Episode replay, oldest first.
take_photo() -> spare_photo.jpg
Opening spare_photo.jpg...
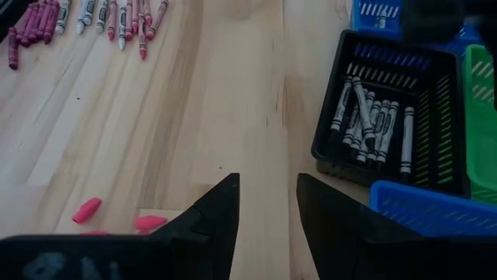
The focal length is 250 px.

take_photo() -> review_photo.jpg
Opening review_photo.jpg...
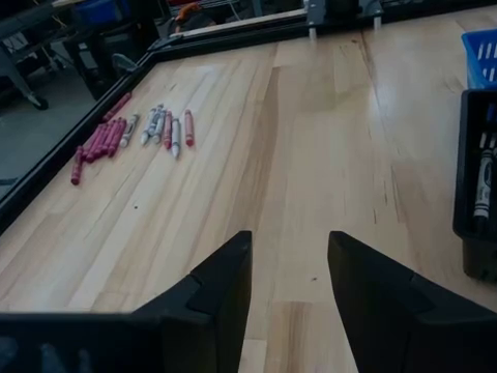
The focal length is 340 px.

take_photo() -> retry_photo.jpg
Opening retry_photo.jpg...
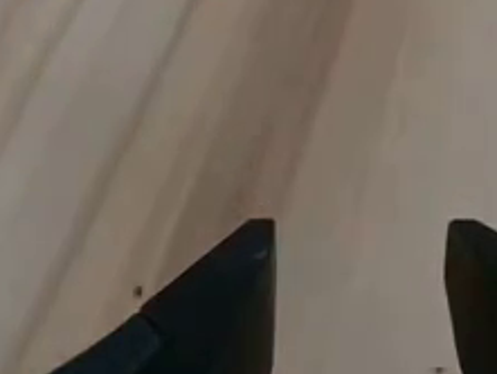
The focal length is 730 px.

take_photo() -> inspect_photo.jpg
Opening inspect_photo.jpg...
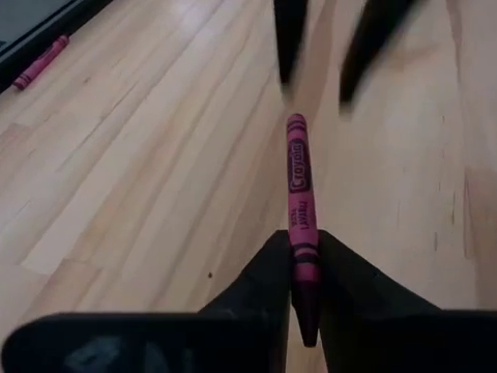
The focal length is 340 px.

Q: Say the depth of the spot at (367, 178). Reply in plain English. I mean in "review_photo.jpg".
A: I'd say 0.285 meters.
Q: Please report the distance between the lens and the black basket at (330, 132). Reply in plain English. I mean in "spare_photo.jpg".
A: 0.254 meters from the camera.
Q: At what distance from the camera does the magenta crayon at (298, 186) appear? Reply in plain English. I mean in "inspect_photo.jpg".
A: The magenta crayon at (298, 186) sits about 0.105 meters away.
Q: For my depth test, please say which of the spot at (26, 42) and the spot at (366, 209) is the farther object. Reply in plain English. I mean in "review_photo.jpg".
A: The spot at (26, 42) is further.
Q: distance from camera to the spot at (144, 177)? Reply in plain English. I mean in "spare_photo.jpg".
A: Estimated at 0.243 meters.
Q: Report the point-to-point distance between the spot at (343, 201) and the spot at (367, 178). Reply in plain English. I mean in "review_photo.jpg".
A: Roughly 0.033 meters in a straight line.
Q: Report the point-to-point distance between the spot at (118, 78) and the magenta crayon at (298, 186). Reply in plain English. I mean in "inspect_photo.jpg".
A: My estimate is 0.269 meters.
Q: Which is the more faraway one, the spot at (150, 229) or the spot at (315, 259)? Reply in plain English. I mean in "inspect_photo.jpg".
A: The spot at (150, 229) is further.
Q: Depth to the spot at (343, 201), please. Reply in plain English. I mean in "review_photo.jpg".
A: It's roughly 0.273 meters from the lens.
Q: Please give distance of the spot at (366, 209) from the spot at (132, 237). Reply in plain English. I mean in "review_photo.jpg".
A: Looks like 0.203 meters.
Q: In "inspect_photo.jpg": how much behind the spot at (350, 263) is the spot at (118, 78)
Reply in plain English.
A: Around 0.238 meters, I think.
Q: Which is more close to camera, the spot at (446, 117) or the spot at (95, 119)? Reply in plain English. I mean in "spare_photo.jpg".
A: The spot at (446, 117) is nearer the lens.
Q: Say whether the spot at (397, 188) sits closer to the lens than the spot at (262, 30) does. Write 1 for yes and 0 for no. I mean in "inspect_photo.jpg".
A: 1
